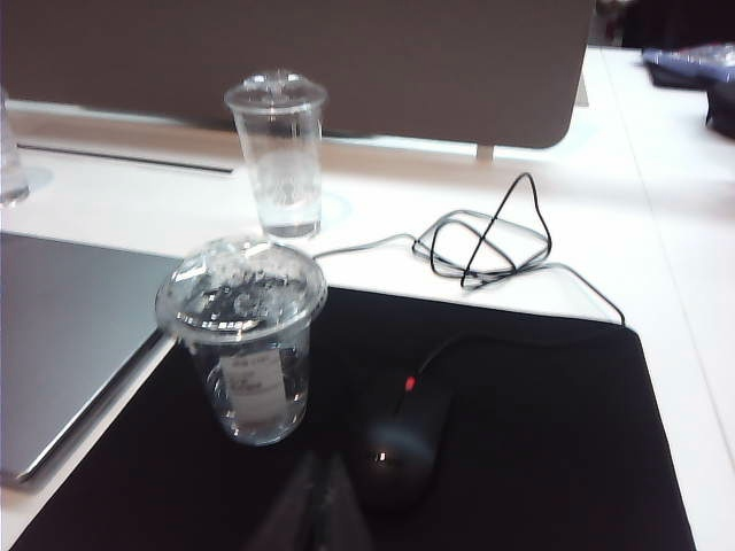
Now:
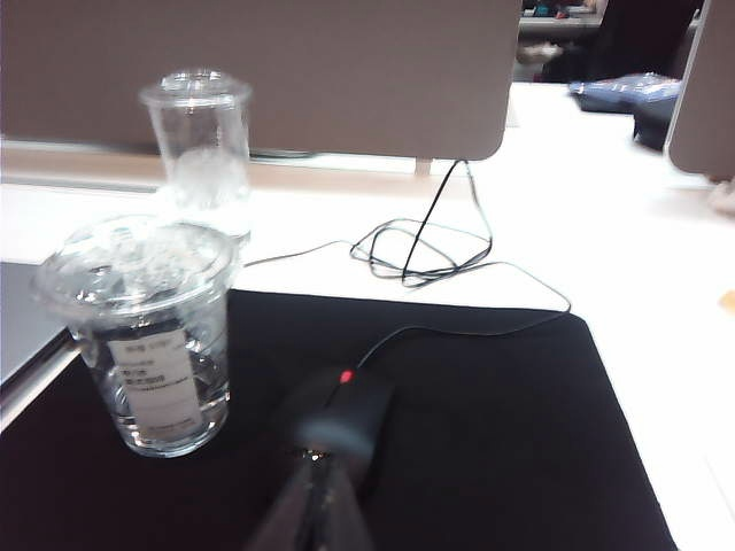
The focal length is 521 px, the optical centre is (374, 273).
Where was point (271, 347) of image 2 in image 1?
[342, 344]
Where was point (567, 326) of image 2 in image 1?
[620, 340]
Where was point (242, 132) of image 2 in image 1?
[317, 133]
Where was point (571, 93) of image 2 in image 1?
[644, 62]
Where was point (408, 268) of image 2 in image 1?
[470, 268]
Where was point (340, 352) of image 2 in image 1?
[404, 353]
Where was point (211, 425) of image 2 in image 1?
[295, 419]
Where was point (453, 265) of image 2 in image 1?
[512, 267]
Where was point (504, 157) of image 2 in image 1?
[568, 144]
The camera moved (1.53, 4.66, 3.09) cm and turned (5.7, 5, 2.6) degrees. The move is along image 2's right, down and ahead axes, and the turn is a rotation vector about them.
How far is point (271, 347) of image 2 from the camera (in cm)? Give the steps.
Match in image 1: (342, 344)
Lens distortion: small
Corrected for the turn = (342, 344) rotated by (-5.7, -5, -2.6) degrees = (299, 401)
Shift in y = 401 − 347 = 54 px
Pixels from centre = 401 − 273 = 128 px
Depth = (focal length × move down − pixels from centre × move ahead) ÷ shift = (521 × 4.66 − 128 × 3.09) ÷ 54 = (2427.86 − 395.52) ÷ 54 = 2032.34 ÷ 54 = 37.6 cm
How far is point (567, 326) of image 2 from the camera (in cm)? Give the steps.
Match in image 1: (620, 340)
Lens distortion: small
Corrected for the turn = (620, 340) rotated by (-5.7, -5, -2.6) degrees = (574, 380)
Shift in y = 380 − 326 = 54 px
Pixels from centre = 380 − 273 = 107 px
Depth = (focal length × move down − pixels from centre × move ahead) ÷ shift = (521 × 4.66 − 107 × 3.09) ÷ 54 = (2427.86 − 330.63) ÷ 54 = 2097.23 ÷ 54 = 38.8 cm
